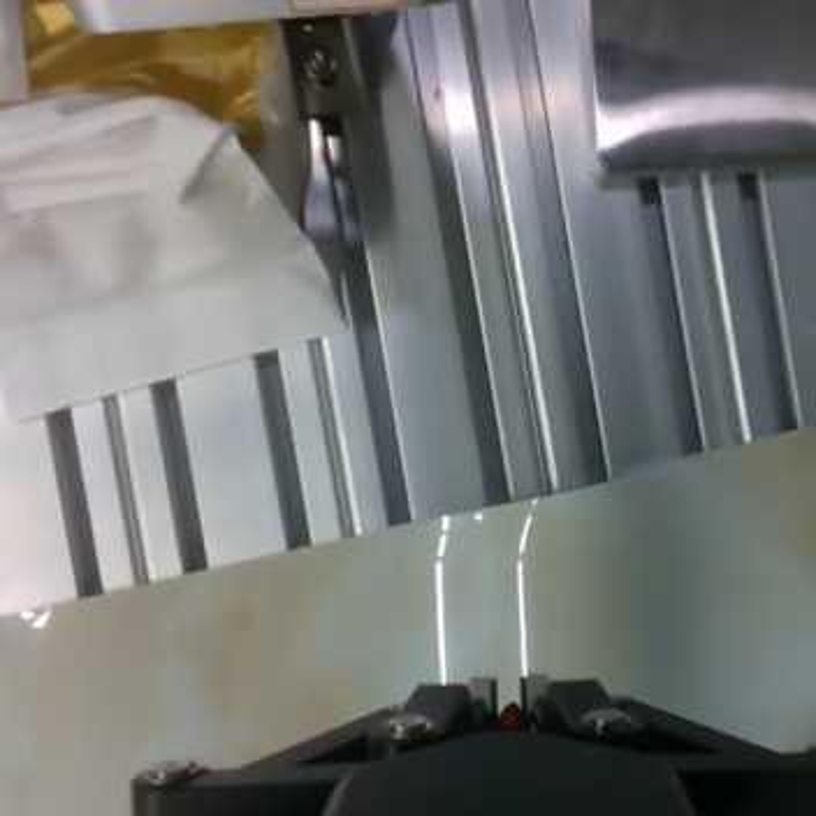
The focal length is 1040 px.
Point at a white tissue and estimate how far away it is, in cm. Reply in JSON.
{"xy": [114, 246], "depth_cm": 36.8}
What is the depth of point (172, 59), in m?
0.370
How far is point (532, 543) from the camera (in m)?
0.405
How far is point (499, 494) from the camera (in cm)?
40.6
